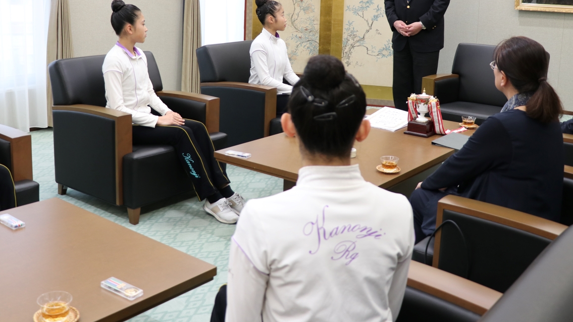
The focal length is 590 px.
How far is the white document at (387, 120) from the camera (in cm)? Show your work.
Endpoints: (367, 116), (407, 125)
True size ≈ 25.3 cm
Size in the image = √((407 - 367)² + (125 - 116)²) = 41 px
Depth = focal length · true size / size in the image = 590 · 25.3 / 41 = 364.1 cm
